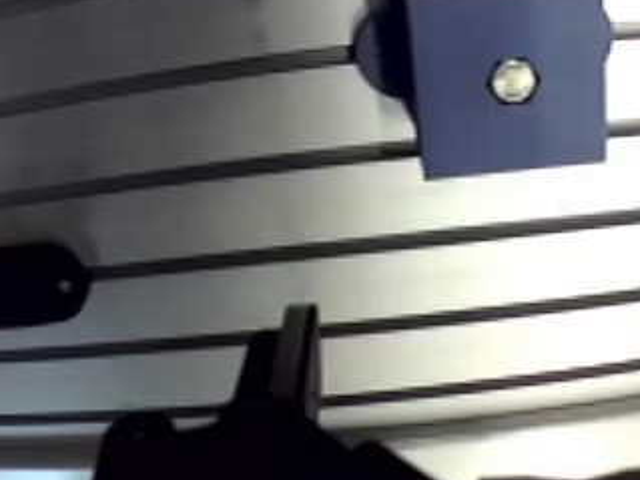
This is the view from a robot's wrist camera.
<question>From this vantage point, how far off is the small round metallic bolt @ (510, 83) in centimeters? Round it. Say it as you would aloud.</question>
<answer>Twenty-eight centimetres.</answer>
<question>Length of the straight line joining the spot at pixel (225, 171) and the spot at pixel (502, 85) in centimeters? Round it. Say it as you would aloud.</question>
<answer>Sixteen centimetres.</answer>
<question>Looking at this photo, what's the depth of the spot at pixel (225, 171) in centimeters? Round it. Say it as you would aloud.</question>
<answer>Thirty-eight centimetres.</answer>
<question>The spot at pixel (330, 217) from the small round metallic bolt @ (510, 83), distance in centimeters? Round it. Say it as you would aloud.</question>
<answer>Fourteen centimetres.</answer>
